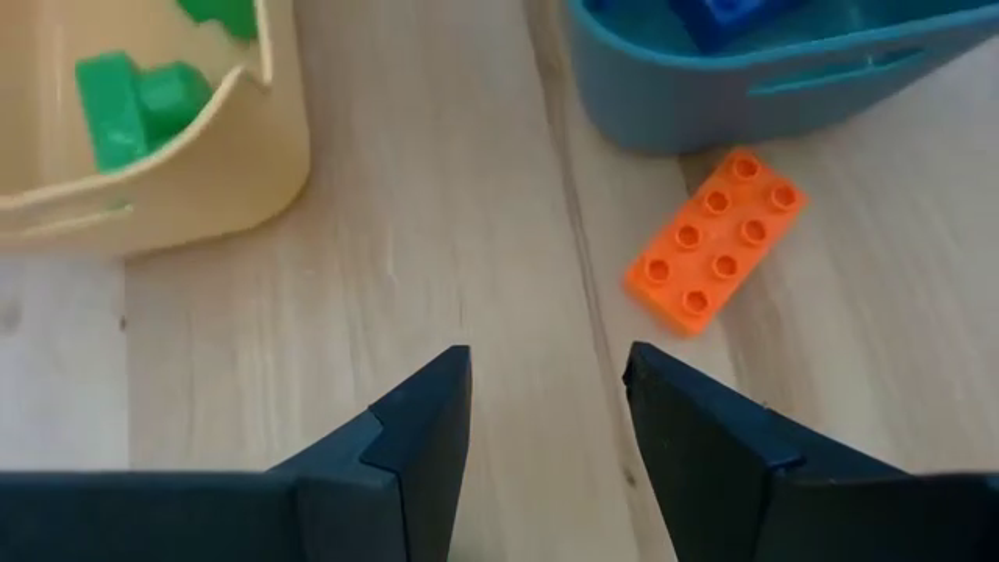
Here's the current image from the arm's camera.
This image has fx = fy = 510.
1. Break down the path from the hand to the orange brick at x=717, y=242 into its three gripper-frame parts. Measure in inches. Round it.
3 inches right / 0 inches up / 3 inches forward
